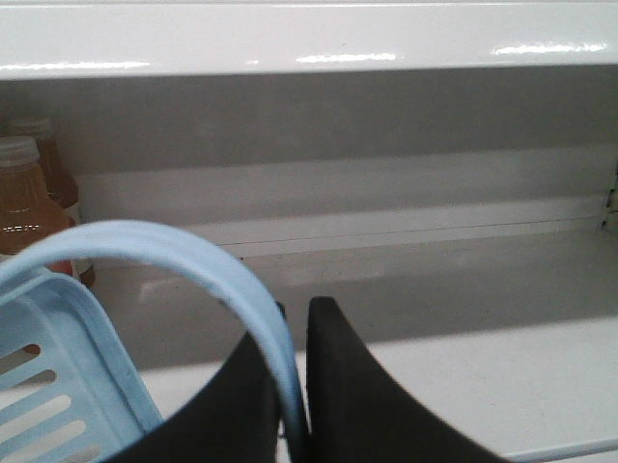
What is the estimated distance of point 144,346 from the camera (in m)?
0.455

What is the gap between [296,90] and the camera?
545 mm

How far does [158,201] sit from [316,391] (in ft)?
1.685

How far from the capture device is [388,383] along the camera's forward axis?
0.078 metres

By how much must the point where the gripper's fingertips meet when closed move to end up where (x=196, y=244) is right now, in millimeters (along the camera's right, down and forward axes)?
(-23, -22, -11)

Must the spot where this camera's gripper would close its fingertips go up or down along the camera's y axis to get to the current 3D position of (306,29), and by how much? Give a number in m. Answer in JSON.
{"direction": "up", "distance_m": 0.103}

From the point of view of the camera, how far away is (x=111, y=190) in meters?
0.558

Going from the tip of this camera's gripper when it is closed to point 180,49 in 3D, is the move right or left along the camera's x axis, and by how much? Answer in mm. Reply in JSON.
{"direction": "left", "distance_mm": 46}

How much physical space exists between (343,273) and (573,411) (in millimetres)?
267

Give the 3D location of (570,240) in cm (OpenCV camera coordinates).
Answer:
(36.7, 4.2, 64.6)

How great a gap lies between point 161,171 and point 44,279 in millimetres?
358

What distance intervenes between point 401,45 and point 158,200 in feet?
1.414

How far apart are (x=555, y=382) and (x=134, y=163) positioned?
1.550ft

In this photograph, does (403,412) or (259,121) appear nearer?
(403,412)

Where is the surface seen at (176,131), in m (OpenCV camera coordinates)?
(-0.137, -0.089, 0.541)

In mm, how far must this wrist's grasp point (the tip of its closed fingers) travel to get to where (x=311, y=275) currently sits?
449

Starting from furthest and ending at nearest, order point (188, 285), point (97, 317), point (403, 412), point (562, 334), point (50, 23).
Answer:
point (188, 285) > point (562, 334) > point (97, 317) > point (50, 23) > point (403, 412)

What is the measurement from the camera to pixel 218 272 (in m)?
0.104

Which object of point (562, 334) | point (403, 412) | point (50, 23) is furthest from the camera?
point (562, 334)

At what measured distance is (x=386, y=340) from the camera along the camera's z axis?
0.456 meters

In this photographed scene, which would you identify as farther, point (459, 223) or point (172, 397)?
point (459, 223)

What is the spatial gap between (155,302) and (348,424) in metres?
0.487

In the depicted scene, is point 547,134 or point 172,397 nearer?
point 172,397

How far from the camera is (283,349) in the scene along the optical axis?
0.293 feet

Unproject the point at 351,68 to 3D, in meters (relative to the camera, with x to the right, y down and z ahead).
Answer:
(0.023, -0.059, 0.200)

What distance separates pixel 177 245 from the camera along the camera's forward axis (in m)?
0.106

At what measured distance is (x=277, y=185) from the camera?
1.934 feet
